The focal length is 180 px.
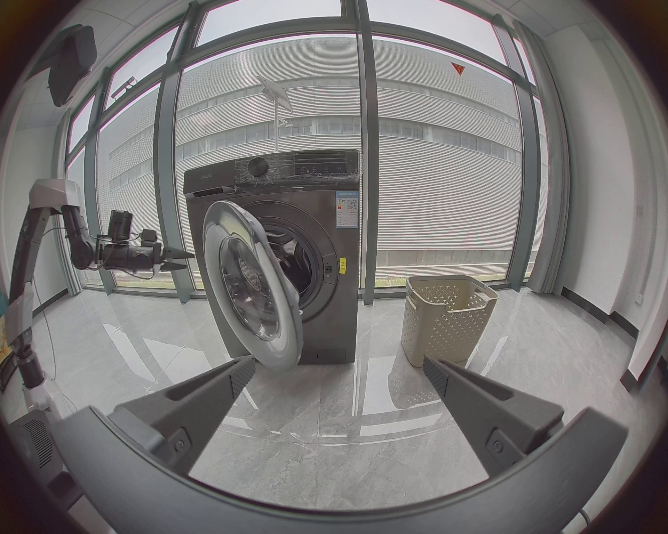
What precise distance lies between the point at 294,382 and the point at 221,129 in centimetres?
154.6

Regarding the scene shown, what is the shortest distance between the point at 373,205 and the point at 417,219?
351 mm

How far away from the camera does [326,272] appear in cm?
58.6

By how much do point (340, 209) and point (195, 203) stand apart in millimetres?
481

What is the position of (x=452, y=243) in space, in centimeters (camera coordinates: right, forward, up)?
(87.5, 119.1, 17.5)

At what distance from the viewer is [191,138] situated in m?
0.908

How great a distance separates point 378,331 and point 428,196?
2.982 feet

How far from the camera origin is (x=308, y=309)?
2.080 ft

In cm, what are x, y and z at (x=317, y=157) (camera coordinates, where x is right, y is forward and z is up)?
(-4.7, 46.3, 31.0)

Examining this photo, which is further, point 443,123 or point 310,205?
point 443,123

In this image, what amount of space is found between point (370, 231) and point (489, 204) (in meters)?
1.018

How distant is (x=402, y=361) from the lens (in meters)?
0.739

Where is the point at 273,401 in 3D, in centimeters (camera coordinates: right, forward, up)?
(-23.1, 56.4, -51.1)

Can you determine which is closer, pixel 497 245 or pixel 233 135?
pixel 233 135

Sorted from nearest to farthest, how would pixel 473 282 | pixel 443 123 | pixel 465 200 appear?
pixel 473 282 < pixel 443 123 < pixel 465 200

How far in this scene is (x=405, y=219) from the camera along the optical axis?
1.119 meters

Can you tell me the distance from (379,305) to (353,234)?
2.613 feet

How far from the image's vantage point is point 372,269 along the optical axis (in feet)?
3.703

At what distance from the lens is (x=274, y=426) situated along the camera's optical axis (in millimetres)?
473

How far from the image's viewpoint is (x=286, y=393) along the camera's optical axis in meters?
0.604

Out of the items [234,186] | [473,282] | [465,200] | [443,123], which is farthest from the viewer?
[465,200]

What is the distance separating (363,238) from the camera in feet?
3.629

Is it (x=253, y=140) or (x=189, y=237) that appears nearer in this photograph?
(x=253, y=140)
